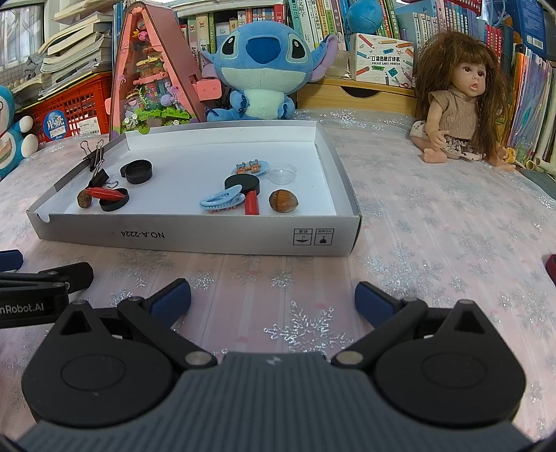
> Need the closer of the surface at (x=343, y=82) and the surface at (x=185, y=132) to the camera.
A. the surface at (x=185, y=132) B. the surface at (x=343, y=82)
A
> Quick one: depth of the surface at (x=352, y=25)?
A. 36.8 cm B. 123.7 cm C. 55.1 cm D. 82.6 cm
A
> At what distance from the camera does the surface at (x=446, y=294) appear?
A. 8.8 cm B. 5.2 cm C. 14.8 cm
C
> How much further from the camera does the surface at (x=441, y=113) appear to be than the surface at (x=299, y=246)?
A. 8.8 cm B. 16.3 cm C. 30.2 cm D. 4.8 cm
B
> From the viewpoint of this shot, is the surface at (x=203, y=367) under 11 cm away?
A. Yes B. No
A
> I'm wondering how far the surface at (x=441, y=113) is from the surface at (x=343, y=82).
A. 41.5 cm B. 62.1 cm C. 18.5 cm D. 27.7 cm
C
